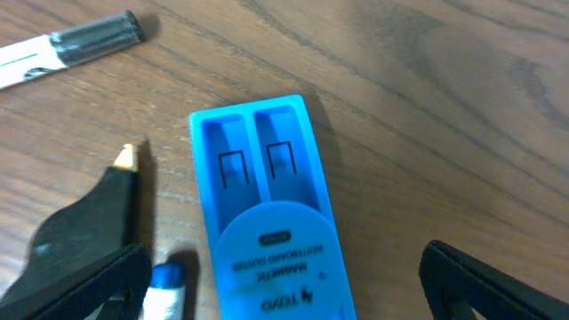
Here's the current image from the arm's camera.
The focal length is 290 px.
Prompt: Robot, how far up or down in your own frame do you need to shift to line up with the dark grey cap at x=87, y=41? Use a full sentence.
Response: Looking through the wrist camera, the vertical separation between the gripper's forward line and the dark grey cap at x=87, y=41 is 66 millimeters up.

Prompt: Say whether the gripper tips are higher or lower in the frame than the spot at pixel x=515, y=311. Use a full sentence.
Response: In the frame, the gripper tips appear higher than the spot at pixel x=515, y=311.

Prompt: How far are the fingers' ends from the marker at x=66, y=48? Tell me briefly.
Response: Distance from the fingertips to the marker at x=66, y=48: 137 millimeters.

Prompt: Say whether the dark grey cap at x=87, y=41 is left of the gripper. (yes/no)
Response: yes

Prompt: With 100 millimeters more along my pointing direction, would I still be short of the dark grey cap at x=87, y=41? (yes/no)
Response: no

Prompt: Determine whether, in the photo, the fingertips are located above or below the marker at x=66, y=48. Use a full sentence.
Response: The fingertips appear below the marker at x=66, y=48 in the photo.

